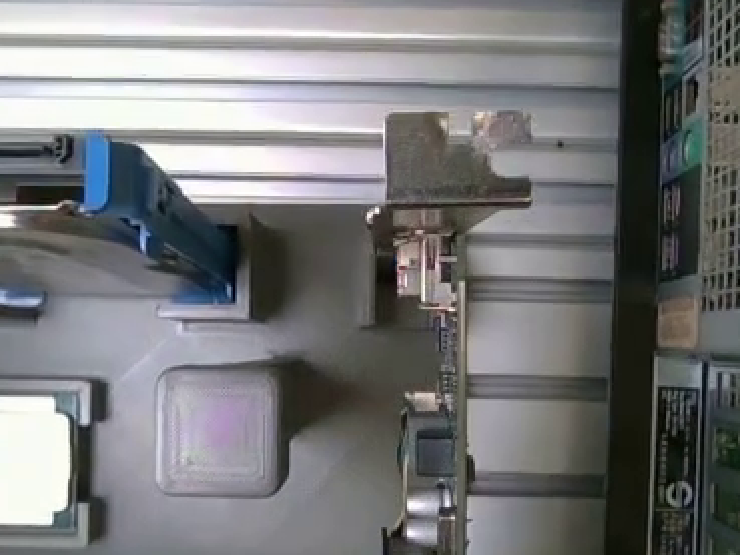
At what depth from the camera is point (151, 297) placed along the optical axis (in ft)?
1.000

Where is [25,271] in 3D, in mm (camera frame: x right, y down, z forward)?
(-107, -2, 242)

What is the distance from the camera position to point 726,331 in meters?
0.232

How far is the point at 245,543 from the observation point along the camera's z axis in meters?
0.301

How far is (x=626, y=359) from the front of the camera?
0.295 meters

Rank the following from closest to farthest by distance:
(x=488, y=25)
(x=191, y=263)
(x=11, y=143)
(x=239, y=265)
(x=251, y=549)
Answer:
(x=11, y=143) < (x=191, y=263) < (x=239, y=265) < (x=251, y=549) < (x=488, y=25)

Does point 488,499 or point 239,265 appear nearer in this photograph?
point 239,265

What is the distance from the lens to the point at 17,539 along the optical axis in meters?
0.291

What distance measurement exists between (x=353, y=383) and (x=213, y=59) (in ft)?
0.473

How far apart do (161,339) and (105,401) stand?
0.033 metres

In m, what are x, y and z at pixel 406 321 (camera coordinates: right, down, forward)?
(0.014, 0.017, 0.307)

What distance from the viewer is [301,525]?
0.991ft

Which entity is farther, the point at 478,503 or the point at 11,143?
the point at 478,503

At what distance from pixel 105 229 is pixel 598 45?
0.226 m

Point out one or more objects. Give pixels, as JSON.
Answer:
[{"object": "gpu", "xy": [440, 439]}]

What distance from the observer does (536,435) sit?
0.310 m

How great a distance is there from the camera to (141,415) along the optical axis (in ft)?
1.004
